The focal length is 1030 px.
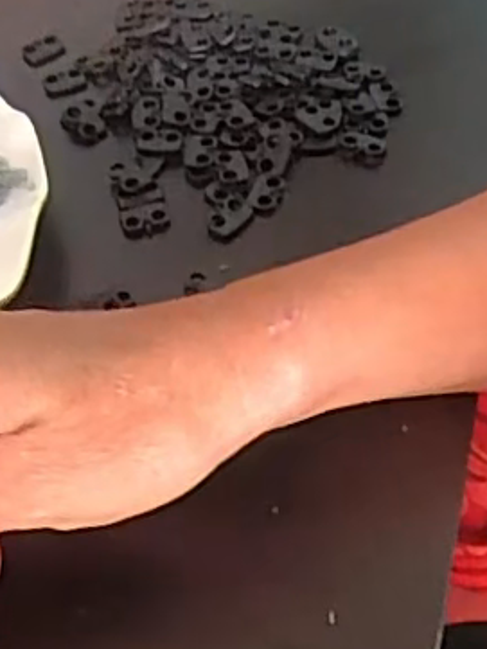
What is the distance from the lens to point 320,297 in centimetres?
27.6

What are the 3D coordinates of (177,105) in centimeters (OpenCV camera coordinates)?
(-2.7, -9.1, 42.2)

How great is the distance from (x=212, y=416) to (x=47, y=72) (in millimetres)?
251

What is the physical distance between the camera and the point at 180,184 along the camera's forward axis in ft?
1.323

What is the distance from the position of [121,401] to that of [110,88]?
23.2 cm

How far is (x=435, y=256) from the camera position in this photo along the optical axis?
295 millimetres

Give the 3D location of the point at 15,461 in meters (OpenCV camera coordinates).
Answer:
(-0.053, 0.032, 0.245)

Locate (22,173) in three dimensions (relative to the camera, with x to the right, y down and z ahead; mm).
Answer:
(-81, -56, 379)

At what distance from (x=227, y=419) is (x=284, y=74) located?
0.214 metres

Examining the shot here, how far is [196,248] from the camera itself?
1.268 ft

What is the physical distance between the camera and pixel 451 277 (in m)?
0.291

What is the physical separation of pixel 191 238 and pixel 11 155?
7.4cm

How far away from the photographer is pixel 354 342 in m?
0.273

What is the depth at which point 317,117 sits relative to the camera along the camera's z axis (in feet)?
1.352

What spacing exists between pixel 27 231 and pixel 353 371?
0.464 ft

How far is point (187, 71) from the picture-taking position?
434 millimetres

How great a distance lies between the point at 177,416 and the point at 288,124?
19.1 centimetres

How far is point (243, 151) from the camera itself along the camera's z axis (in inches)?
16.02
